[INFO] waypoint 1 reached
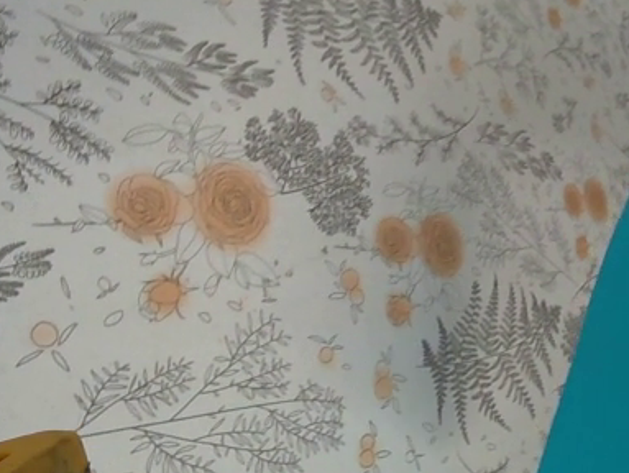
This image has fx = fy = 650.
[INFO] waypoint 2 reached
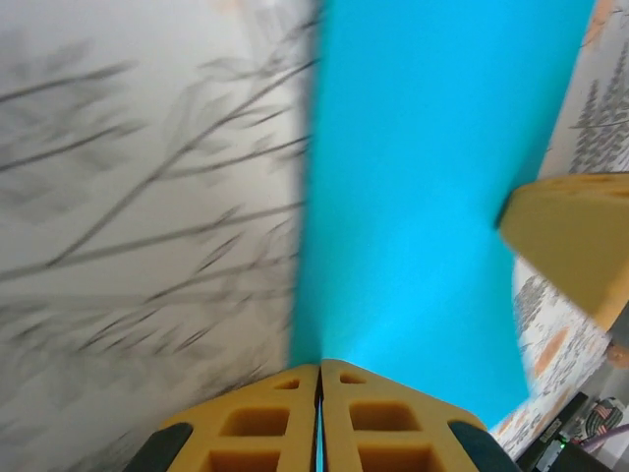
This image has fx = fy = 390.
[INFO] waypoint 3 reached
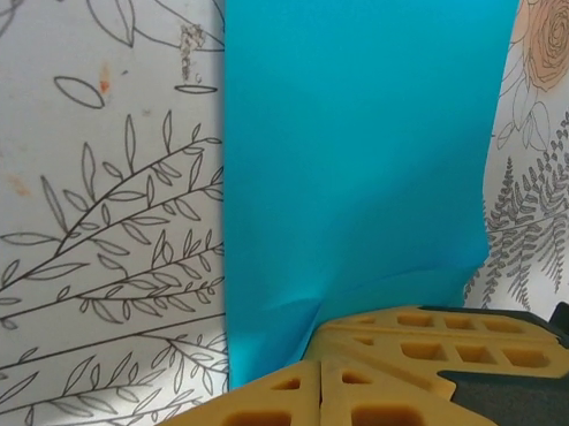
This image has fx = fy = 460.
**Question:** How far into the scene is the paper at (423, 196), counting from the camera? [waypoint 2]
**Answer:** 9.2 centimeters

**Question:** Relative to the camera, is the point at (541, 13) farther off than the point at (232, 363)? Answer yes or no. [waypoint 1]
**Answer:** yes

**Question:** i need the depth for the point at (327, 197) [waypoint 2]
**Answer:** 7.3 centimeters

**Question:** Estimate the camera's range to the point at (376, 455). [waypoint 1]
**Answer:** 33.8 centimeters

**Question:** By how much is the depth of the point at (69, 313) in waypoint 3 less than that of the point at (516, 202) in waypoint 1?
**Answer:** 37.6 centimeters

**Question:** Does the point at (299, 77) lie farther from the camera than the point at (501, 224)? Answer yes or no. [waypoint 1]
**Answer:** no

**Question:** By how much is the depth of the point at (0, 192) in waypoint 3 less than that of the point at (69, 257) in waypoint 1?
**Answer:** 19.0 centimeters

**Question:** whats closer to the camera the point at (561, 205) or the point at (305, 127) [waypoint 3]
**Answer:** the point at (305, 127)

